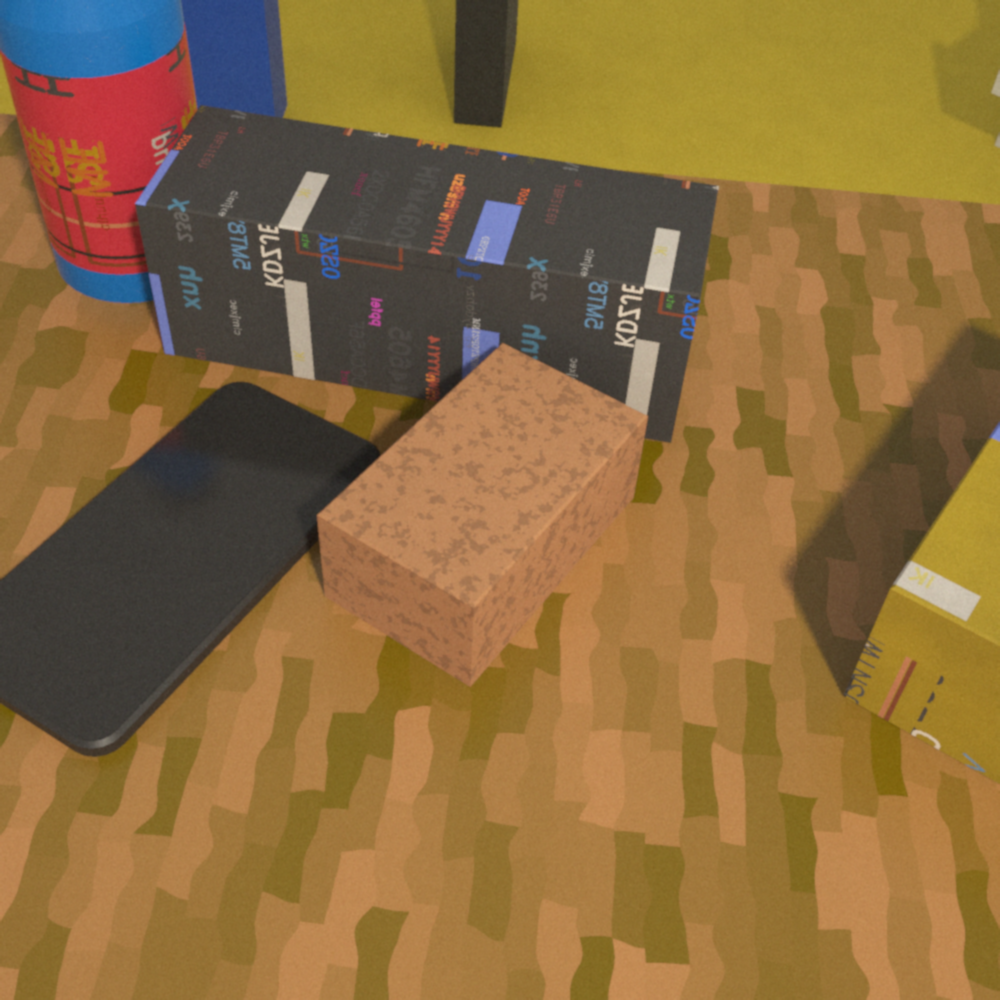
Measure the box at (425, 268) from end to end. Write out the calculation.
Actual size ≈ 20.2 cm
Edges: (139, 221), (696, 314)
Size in pixels = √((696 − 139)² + (314 − 221)²) = 565 px
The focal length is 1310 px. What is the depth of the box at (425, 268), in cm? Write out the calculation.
Depth = focal length × actual size / size in pixels = 1310 × 20.2 / 565 = 46.8 cm
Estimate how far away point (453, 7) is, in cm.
236.8
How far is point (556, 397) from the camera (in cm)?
45.1
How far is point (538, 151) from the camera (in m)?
2.079
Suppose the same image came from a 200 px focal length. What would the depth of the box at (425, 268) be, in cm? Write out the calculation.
Depth = focal length × actual size / size in pixels = 200 × 20.2 / 565 = 7.2 cm
